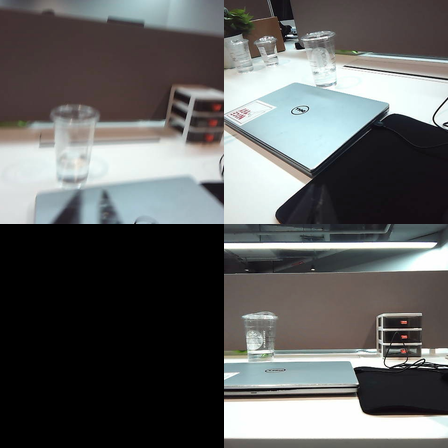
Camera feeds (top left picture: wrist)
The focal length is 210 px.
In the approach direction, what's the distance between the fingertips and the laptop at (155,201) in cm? 19.3
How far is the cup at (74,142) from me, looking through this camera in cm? 39.5
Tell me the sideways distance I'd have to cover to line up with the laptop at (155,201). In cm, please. right 8.4
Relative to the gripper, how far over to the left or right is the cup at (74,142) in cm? left 6.5
